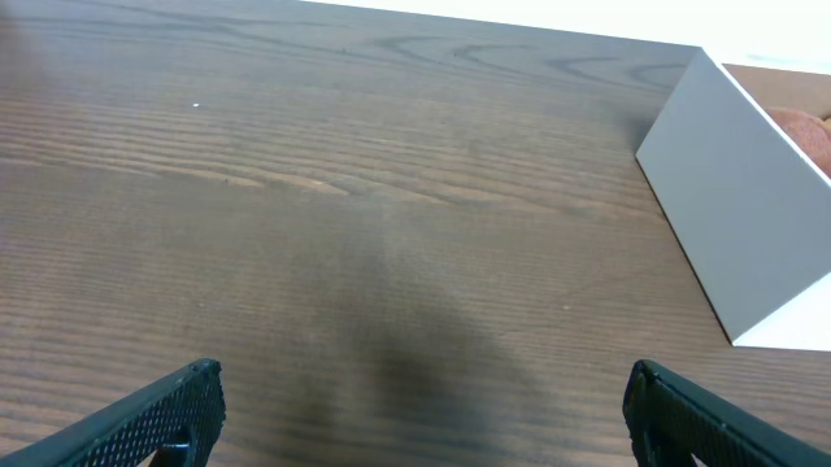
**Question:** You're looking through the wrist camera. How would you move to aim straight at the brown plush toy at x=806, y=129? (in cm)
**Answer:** 23.4 right, then 1.9 up

